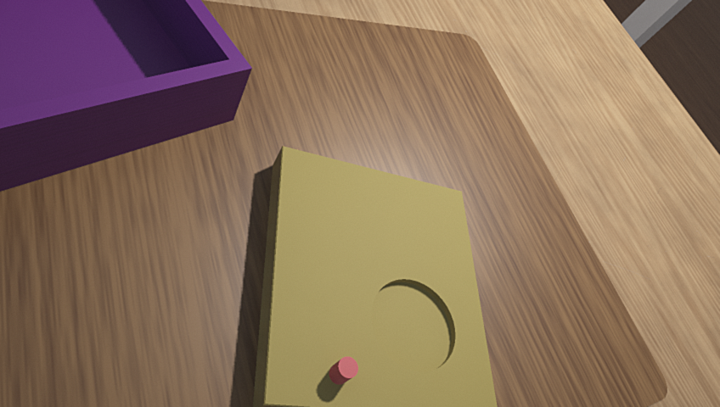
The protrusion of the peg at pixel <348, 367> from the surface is 1 cm.
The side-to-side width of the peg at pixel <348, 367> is 1 cm.
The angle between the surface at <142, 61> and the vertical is 90°.
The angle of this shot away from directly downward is 41°.
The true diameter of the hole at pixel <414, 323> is 5 cm.
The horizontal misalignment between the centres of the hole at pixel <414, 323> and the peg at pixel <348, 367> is 5 cm.
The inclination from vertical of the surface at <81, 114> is 1°.
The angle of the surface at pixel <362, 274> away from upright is 90°.
